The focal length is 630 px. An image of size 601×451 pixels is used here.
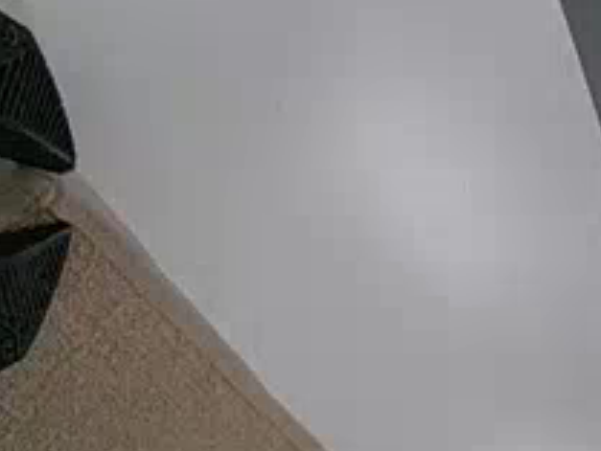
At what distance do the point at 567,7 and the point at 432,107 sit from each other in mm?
1689

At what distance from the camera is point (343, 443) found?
289mm

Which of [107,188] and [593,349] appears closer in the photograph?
[107,188]

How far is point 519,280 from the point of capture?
34.8cm

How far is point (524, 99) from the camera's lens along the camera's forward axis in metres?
0.326

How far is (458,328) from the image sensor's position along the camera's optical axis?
0.325 meters

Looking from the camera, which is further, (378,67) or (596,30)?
(596,30)

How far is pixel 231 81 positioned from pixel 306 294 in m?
0.093

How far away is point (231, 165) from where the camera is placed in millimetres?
230

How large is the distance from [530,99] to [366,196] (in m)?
0.122

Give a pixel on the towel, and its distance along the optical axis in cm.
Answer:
(142, 420), 22.5 cm

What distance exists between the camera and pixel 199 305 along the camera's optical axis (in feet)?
0.762

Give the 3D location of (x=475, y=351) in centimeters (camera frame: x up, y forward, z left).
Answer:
(-6.7, 33.7, -9.3)

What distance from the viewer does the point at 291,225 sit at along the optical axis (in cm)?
25.1

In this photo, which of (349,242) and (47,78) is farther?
(349,242)

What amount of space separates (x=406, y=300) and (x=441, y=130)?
0.081 m

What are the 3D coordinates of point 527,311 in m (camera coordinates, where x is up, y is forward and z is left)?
(-0.048, 0.358, -0.128)

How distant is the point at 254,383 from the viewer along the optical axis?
253mm
